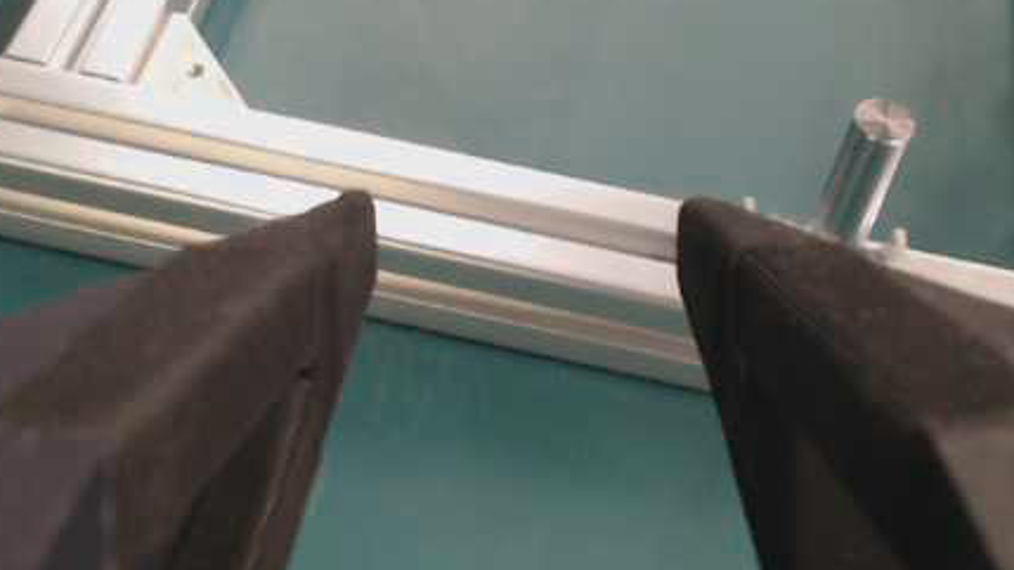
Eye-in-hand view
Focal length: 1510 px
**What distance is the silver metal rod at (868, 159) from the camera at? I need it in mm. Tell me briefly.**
The camera is 295mm from the silver metal rod at (868, 159).

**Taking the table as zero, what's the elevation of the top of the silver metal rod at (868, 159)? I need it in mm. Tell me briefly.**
Its top is 81mm up.

